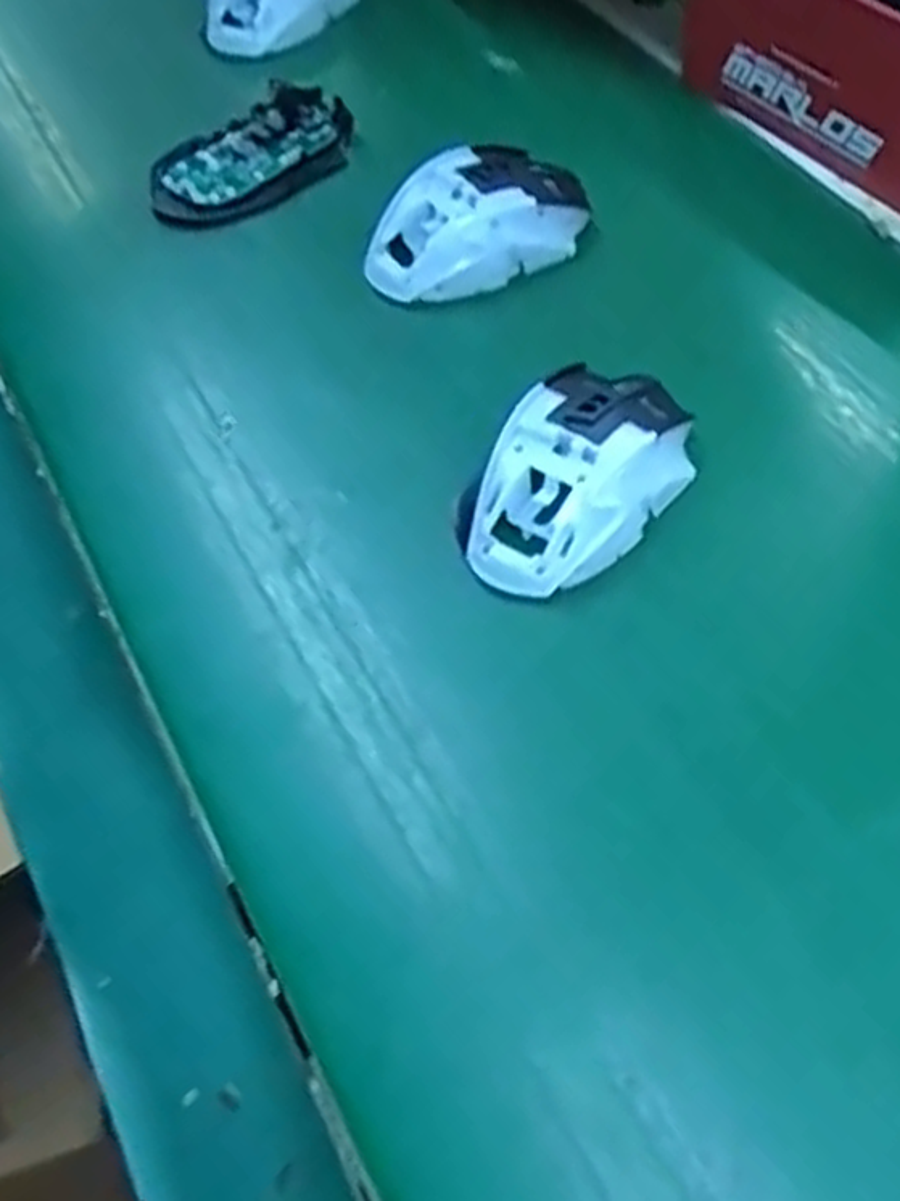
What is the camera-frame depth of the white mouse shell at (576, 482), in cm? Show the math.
Opposite edges: (659, 381), (481, 582)
Actual size across the line of sight ≈ 10.4 cm
Size in pixels = √((659 − 481)² + (582 − 381)²) = 268 px
Focal length ≈ 1160 px
Distance from the camera = focal length × actual size / size in pixels = 1160 × 10.4 / 268 = 45.0 cm
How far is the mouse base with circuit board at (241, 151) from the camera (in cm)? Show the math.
Opposite edges: (160, 221), (341, 99)
Actual size across the line of sight ≈ 11.2 cm
Size in pixels = √((341 − 160)² + (221 − 99)²) = 218 px
Distance from the camera = focal length × actual size / size in pixels = 1160 × 11.2 / 218 = 59.6 cm
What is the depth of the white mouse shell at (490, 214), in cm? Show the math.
Opposite edges: (364, 275), (581, 182)
Actual size across the line of sight ≈ 11.0 cm
Size in pixels = √((581 − 364)² + (275 − 182)²) = 236 px
Distance from the camera = focal length × actual size / size in pixels = 1160 × 11.0 / 236 = 54.1 cm
